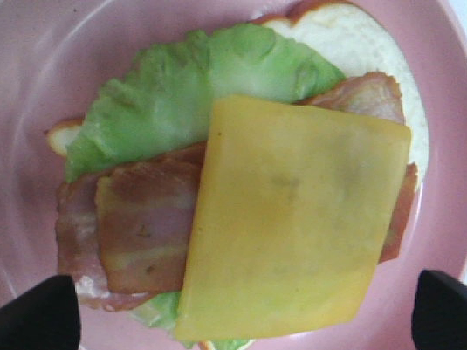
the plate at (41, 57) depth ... 5.5 inches
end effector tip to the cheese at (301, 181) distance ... 2.0 inches
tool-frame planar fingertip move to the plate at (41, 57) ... Left 2.5 inches / up 2.5 inches
